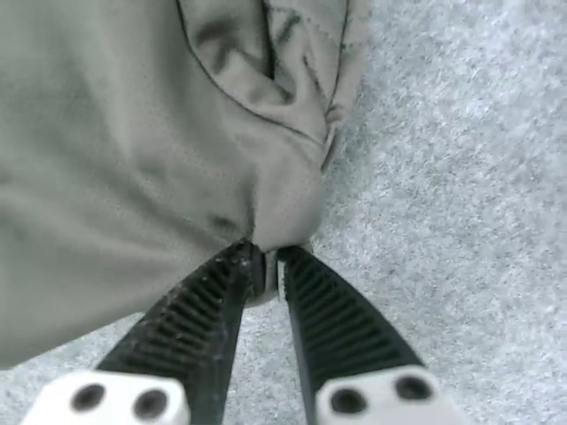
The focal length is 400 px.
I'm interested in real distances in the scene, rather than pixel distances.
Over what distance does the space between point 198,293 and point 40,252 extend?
0.101 meters

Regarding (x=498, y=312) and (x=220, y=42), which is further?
(x=498, y=312)

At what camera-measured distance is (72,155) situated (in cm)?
15.5

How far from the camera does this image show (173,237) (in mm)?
164

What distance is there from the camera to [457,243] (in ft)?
0.578

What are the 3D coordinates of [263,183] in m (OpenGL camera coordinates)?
(-0.006, 0.008, -0.147)

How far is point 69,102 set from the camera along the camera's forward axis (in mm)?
148

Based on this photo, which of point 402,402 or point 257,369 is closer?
point 402,402

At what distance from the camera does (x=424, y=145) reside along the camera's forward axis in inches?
6.20

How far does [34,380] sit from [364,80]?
22.1 cm

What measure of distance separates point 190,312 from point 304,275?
0.036m

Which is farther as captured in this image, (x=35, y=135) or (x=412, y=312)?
(x=412, y=312)

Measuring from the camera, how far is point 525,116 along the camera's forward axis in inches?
6.05

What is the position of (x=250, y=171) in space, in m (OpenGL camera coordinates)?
(-0.011, 0.013, -0.150)

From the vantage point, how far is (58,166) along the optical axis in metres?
0.157

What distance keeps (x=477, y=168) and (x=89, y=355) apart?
202mm

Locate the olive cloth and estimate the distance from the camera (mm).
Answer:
(134, 150), 150 mm

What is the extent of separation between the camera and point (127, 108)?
0.144 metres
